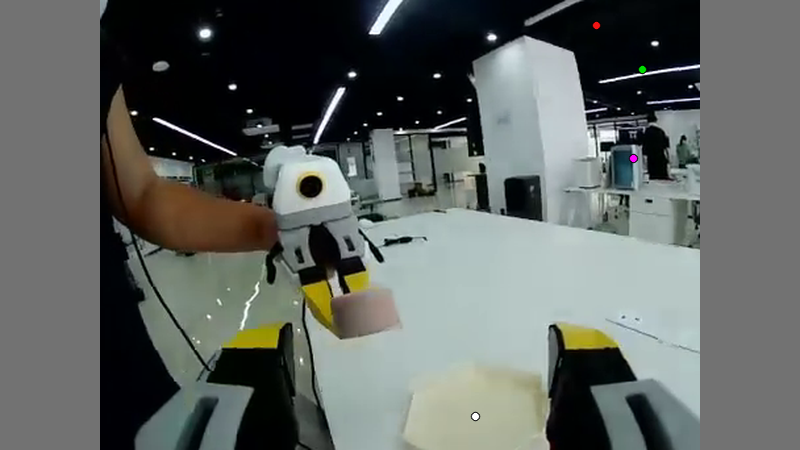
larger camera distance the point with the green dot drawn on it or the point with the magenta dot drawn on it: point with the green dot drawn on it
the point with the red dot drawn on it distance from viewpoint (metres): 2.05
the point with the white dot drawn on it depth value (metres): 0.33
